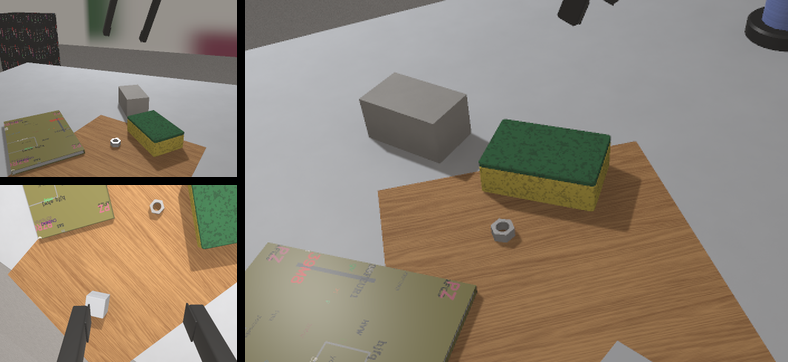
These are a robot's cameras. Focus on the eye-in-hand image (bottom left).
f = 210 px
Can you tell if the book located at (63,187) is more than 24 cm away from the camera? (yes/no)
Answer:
Yes.
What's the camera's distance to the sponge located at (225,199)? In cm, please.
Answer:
Approx. 27 cm.
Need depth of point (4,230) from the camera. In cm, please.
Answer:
Approx. 38 cm.
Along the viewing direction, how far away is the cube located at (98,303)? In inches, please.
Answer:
Approx. 13 in.
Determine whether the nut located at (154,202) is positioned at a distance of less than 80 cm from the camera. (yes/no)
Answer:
Yes.
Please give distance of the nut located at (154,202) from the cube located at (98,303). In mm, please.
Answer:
Approx. 178 mm.
